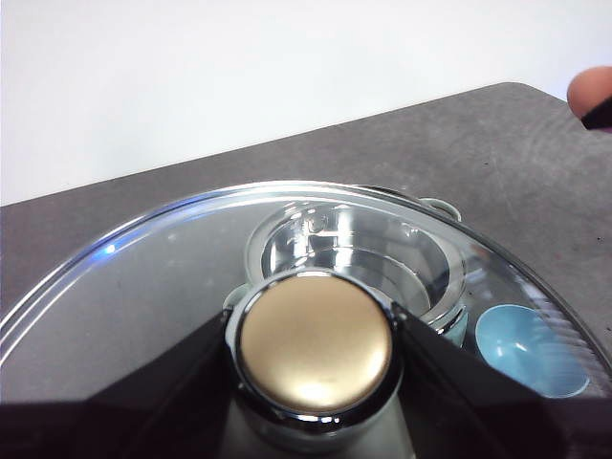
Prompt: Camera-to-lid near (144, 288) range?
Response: 0.185 m

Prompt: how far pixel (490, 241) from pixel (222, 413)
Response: 0.136 m

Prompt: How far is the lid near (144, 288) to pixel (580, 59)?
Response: 1.416 m

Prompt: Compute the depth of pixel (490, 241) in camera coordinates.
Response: 0.192 m

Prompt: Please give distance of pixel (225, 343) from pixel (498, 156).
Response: 0.860 m

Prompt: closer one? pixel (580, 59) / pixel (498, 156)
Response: pixel (498, 156)

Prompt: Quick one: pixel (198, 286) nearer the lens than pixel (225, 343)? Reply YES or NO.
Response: NO

